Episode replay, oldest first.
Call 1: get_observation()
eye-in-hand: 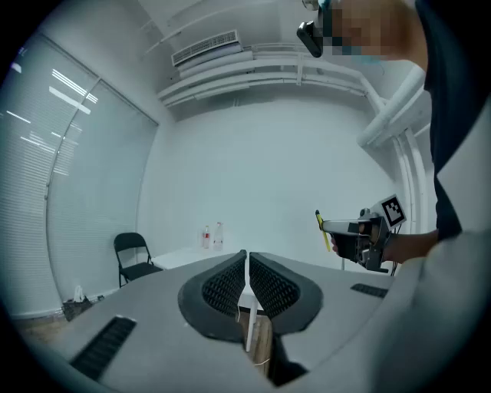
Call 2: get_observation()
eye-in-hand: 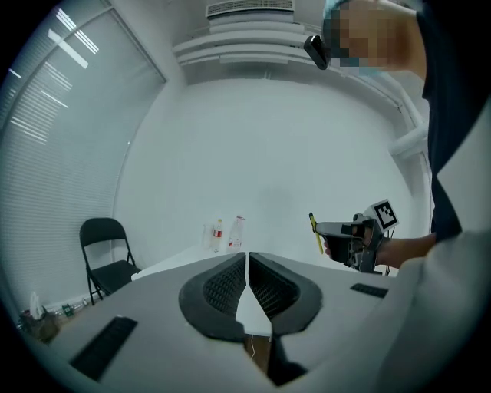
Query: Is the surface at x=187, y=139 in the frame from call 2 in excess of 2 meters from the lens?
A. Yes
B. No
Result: B
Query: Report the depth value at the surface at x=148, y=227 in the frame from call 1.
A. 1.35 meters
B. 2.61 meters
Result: A
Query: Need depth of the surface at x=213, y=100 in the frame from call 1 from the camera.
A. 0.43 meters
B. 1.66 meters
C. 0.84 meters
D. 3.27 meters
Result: B
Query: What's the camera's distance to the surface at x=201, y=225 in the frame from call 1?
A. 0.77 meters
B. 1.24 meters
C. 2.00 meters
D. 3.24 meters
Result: B
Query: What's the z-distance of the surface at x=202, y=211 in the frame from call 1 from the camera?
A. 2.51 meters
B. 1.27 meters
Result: B
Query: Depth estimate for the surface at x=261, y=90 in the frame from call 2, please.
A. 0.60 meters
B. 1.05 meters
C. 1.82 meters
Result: B
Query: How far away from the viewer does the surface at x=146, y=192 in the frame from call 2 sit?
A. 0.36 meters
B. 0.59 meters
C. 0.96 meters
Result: C
